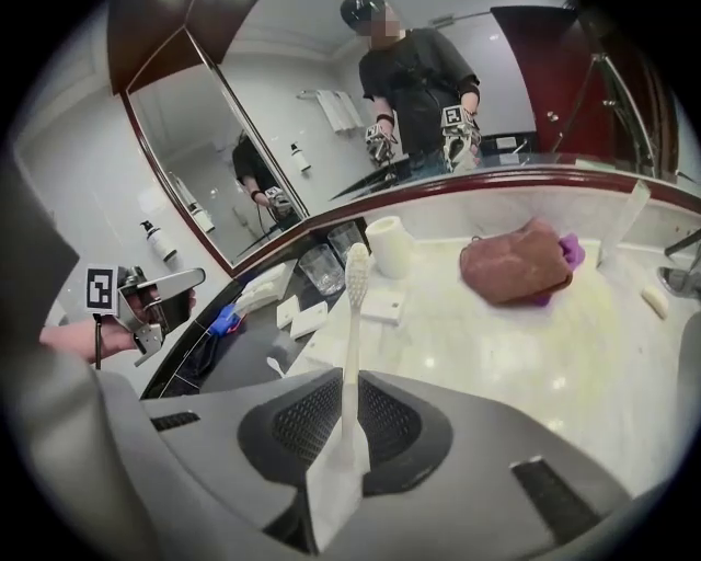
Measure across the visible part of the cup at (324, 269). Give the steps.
True size ≈ 7.2 cm
Edge pixels: (310, 279), (337, 261)
Apparent size = √((337 − 310)² + (279 − 261)²) = 32 px
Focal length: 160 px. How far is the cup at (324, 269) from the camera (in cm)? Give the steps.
Distance from the camera = focal length × true size / apparent size = 160 × 7.2 / 32 = 36.0 cm
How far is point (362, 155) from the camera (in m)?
1.225
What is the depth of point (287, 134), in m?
0.706
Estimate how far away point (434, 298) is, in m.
0.241
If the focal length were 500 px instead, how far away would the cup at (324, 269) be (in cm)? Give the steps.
Distance from the camera = focal length × true size / apparent size = 500 × 7.2 / 32 = 112.5 cm
